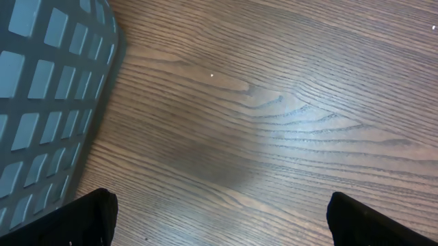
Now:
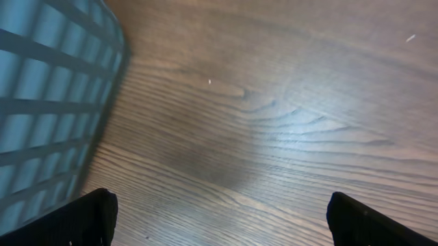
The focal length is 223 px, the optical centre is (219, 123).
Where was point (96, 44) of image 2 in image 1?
[85, 34]
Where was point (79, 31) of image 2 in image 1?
[64, 18]
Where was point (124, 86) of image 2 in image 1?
[120, 80]
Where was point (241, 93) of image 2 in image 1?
[246, 88]
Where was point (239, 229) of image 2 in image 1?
[242, 232]
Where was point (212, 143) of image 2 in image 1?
[214, 141]
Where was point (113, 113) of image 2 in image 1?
[109, 109]
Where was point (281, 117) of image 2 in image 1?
[288, 114]
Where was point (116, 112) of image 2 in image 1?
[111, 107]
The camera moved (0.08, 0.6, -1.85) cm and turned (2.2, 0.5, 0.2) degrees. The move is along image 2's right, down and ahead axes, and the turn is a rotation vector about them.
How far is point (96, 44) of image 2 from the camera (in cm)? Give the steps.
Match in image 1: (85, 34)
Lens distortion: small
Without the rotation = (85, 34) rotated by (-2.2, -0.5, -0.2) degrees = (84, 44)
Disparity in x = 84 − 96 = -12 px
Pixels from centre = 84 − 219 = -135 px
Depth = (focal length × move right − pixels from centre × move ahead) / disparity = (223 × 0.08 − (-135) × (-1.85)) / (-12) = (17.84 − 249.75) / (-12) = -231.91 / (-12) = 19.3 cm
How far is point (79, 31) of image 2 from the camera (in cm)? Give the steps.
Match in image 1: (64, 18)
Lens distortion: small
Without the rotation = (64, 18) rotated by (-2.2, -0.5, -0.2) degrees = (63, 28)
Disparity in x = 63 − 79 = -16 px
Pixels from centre = 63 − 219 = -156 px
Depth = (focal length × move right − pixels from centre × move ahead) / disparity = (223 × 0.08 − (-156) × (-1.85)) / (-16) = (17.84 − 288.6) / (-16) = -270.76 / (-16) = 16.9 cm
